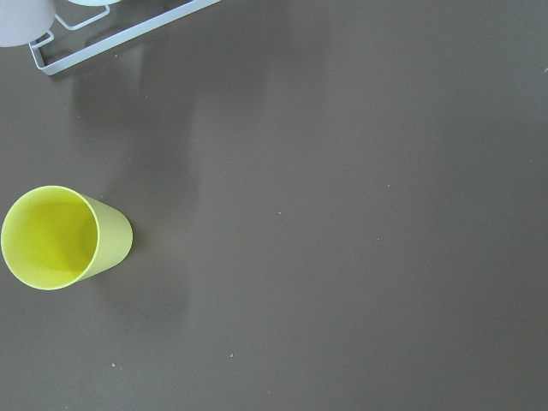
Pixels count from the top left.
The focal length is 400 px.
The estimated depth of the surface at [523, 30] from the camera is 14.1 inches.
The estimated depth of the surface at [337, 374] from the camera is 13.6 inches.
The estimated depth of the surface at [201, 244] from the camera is 14.3 inches.
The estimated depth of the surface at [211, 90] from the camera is 14.7 inches.
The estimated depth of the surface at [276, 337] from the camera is 13.8 inches.
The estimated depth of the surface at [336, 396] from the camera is 13.5 inches.
